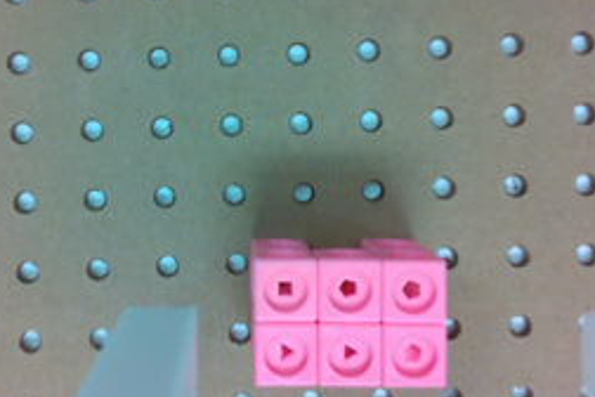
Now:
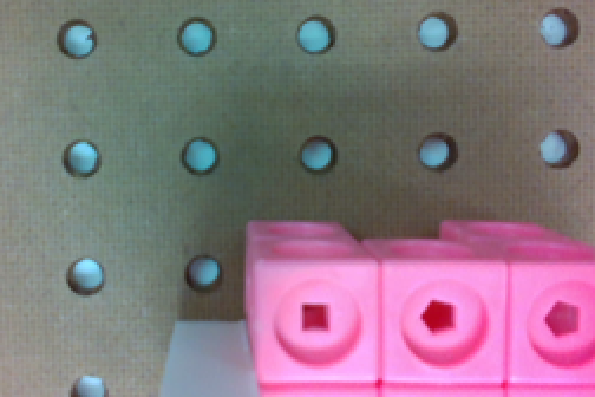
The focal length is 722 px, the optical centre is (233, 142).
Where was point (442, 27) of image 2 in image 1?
[374, 117]
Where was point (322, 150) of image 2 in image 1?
[306, 189]
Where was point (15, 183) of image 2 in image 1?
[126, 211]
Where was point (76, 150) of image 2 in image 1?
[161, 191]
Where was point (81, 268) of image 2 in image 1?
[164, 261]
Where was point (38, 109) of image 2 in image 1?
[140, 169]
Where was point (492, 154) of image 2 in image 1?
[405, 192]
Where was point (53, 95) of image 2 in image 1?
[148, 160]
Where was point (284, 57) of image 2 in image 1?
[282, 136]
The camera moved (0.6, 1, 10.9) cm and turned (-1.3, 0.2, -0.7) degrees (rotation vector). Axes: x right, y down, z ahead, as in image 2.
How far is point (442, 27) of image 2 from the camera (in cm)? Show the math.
Same point in image 1: (374, 117)
Lens distortion: small
Corrected for the turn = (374, 117) rotated by (1.3, -0.2, 0.7) degrees = (372, 102)
Disparity in y = 102 - 27 = 75 px
Pixels from centre = 102 - 142 = -40 px
Depth = (focal length · move down - pixels from centre · move ahead) / disparity = (722 · 1 - (-40) · 10.9) / 75 = (722 - (-436)) / 75 = 1158 / 75 = 15.4 cm
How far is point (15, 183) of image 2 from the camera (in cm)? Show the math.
Same point in image 1: (126, 211)
Lens distortion: small
Corrected for the turn = (126, 211) rotated by (1.3, -0.2, 0.7) degrees = (123, 193)
Disparity in x = 123 - 15 = 108 px
Pixels from centre = 123 - 233 = -110 px
Depth = (focal length · move right - pixels from centre · move ahead) / disparity = (722 · 0.6 - (-110) · 10.9) / 108 = (433.2 - (-1199)) / 108 = 1632.2 / 108 = 15.1 cm
